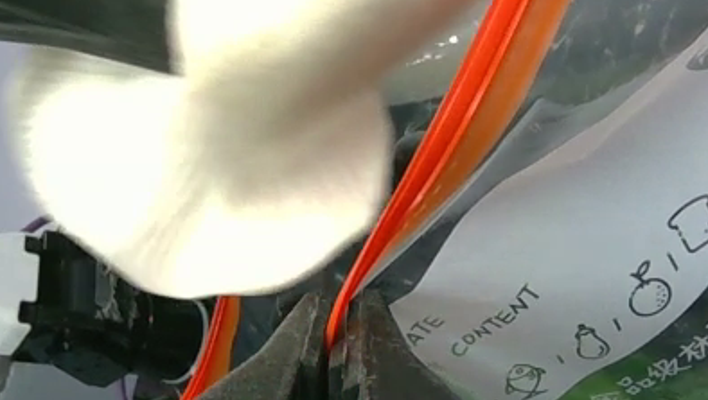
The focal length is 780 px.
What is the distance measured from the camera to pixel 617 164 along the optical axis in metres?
0.141

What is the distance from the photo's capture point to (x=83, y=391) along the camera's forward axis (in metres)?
0.697

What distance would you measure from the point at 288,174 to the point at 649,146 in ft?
0.218

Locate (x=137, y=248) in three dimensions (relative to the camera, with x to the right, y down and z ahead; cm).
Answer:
(-3.8, 0.9, 14.0)

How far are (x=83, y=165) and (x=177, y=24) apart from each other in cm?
3.4

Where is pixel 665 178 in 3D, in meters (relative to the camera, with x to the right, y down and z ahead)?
(0.058, -0.004, 0.143)

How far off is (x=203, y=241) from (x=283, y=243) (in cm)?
1.4

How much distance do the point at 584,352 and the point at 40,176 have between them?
108 millimetres

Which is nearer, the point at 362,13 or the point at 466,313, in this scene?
the point at 362,13

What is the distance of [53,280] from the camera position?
49.0 cm

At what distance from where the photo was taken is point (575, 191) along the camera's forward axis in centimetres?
14.1

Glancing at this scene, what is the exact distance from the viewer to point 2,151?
0.774 meters

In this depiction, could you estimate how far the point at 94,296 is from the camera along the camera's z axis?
0.501 meters

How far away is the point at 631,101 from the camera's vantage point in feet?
0.460

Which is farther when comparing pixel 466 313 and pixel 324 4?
pixel 466 313

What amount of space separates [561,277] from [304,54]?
0.205 ft

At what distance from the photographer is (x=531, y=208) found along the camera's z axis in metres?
0.140

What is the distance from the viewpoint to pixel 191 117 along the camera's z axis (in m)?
0.131

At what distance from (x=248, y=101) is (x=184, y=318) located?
1.508ft

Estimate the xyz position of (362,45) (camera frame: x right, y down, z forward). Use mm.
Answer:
(1, -24, 123)
